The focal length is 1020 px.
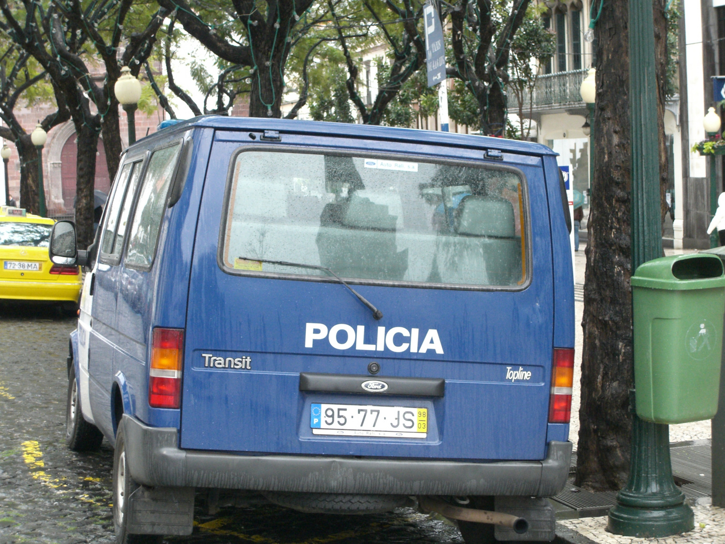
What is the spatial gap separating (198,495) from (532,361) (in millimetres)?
1573

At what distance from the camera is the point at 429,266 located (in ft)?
13.6

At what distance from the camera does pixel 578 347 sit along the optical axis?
1128 centimetres

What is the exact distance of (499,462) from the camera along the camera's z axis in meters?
4.18

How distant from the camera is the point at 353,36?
76.2 ft

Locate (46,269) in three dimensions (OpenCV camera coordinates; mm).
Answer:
(-4430, -39, 14320)

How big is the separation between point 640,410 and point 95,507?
2867mm

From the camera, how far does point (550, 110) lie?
3397 cm

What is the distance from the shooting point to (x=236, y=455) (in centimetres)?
396

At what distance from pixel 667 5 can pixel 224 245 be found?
3.45 metres

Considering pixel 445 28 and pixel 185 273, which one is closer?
pixel 185 273

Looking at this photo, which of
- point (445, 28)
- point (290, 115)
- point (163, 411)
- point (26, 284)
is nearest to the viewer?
point (163, 411)

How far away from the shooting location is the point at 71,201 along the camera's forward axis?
50.4 metres

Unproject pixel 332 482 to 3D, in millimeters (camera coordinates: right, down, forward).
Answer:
(-119, 820, 3986)

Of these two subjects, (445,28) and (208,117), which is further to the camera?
(445,28)

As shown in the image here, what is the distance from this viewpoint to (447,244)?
420cm

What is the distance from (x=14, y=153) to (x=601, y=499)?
4750 cm

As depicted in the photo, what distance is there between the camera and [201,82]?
3734cm

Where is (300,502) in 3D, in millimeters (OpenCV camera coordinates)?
(-250, 930, 4113)

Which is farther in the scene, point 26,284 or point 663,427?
point 26,284

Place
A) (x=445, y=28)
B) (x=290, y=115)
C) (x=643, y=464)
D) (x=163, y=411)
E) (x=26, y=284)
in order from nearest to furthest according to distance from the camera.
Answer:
(x=163, y=411) < (x=643, y=464) < (x=26, y=284) < (x=290, y=115) < (x=445, y=28)

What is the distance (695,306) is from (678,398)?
424 millimetres

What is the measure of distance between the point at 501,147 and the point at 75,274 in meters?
11.2
